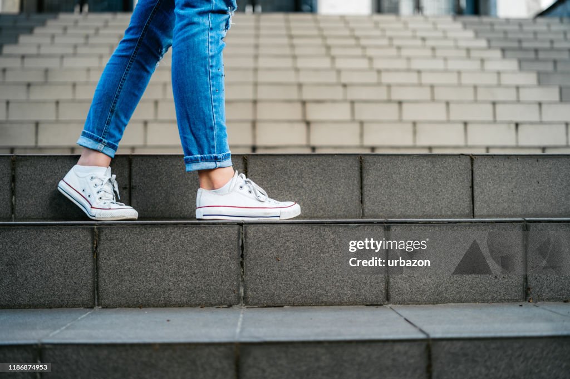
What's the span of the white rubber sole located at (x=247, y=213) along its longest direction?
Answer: approximately 1 foot
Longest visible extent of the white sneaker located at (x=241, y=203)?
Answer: approximately 1 foot
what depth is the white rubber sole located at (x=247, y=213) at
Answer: approximately 4 feet
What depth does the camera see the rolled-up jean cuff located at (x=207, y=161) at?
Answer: approximately 4 feet
